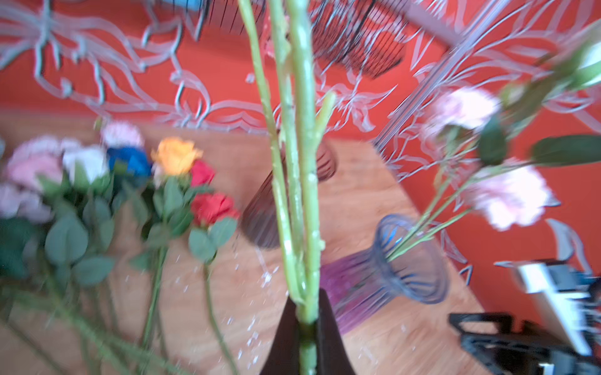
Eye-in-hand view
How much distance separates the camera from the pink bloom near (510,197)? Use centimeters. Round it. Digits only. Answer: 21
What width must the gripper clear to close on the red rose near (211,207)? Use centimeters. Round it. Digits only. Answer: 5
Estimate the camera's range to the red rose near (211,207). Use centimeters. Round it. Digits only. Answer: 36
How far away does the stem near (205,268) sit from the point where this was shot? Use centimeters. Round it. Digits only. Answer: 35
